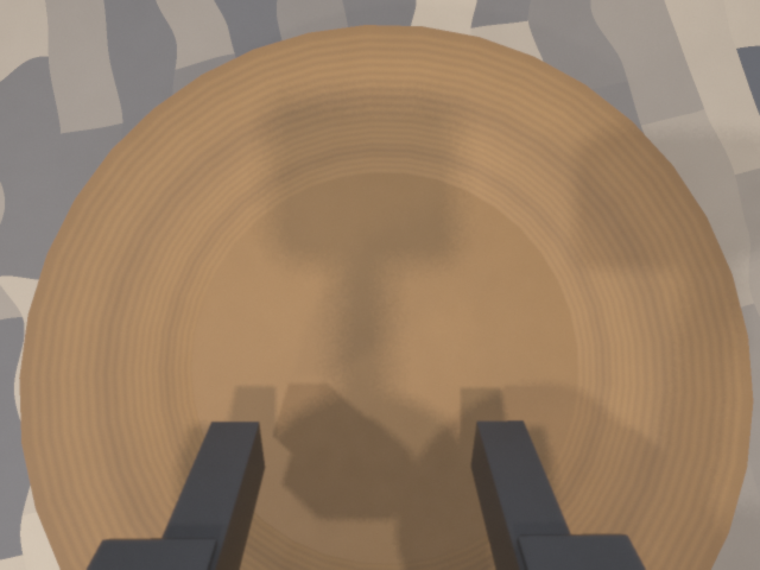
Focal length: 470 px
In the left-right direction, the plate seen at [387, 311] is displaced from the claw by 0.3 in right.
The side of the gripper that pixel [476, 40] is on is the right.
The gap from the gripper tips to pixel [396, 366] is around 1.3 in.
